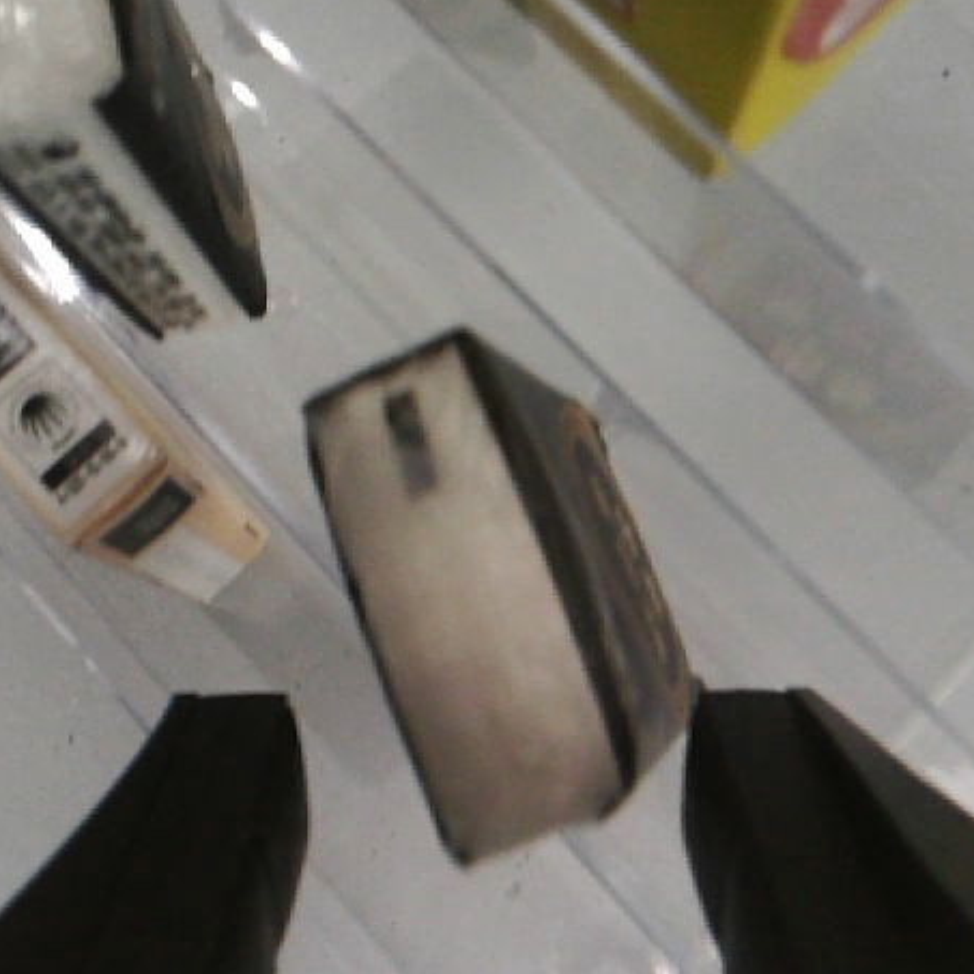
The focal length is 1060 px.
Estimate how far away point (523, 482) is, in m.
0.118
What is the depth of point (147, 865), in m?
0.086
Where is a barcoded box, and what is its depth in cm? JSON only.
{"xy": [26, 385], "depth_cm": 18.8}
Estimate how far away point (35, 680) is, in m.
0.264
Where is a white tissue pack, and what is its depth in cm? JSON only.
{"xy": [467, 611], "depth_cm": 11.7}
